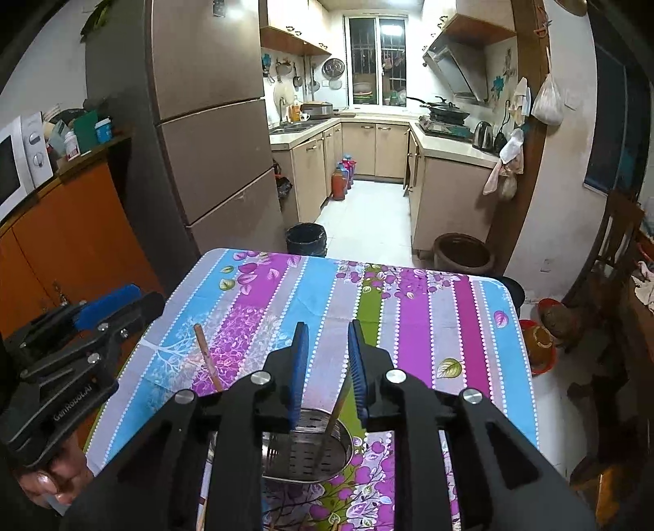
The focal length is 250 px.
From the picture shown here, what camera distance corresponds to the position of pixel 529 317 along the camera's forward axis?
47.53 inches

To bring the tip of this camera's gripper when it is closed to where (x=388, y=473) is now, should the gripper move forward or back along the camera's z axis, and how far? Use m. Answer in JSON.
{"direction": "forward", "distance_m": 0.116}

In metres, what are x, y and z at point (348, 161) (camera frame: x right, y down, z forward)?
(0.217, -1.207, 2.605)

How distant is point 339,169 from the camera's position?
8.047ft

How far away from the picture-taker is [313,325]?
0.448 metres

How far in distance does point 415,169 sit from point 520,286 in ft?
3.552

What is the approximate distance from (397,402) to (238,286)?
51.6cm

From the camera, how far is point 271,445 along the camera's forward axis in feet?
0.920

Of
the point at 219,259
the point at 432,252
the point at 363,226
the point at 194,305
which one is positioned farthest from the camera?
the point at 363,226

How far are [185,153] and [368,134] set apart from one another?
7.970 feet

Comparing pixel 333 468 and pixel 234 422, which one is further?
pixel 333 468

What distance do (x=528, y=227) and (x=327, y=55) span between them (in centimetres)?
294.3

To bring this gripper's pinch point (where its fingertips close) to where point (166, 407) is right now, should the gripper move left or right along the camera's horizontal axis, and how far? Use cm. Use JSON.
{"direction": "left", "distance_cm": 5.2}

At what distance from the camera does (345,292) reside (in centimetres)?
50.8

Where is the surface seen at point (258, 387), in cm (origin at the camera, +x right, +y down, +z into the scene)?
(-2.3, 3.8, 7.3)

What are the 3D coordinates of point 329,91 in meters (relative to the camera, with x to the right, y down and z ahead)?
(0.014, -2.277, 2.615)

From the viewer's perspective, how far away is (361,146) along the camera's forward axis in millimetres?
2654

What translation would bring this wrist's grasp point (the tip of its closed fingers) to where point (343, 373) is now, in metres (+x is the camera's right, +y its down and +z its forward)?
(0.022, 0.127, 0.244)

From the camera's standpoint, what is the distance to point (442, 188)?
1333 millimetres

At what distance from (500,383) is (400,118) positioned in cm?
293.0

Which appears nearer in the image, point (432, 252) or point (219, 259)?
point (219, 259)

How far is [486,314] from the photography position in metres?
0.433

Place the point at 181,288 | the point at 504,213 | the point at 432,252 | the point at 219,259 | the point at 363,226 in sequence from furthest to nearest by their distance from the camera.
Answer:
the point at 363,226
the point at 432,252
the point at 504,213
the point at 219,259
the point at 181,288

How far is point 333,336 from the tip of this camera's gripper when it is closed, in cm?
30.9

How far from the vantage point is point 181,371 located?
37.0 centimetres

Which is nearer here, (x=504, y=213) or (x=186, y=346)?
(x=186, y=346)

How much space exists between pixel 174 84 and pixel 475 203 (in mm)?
1617
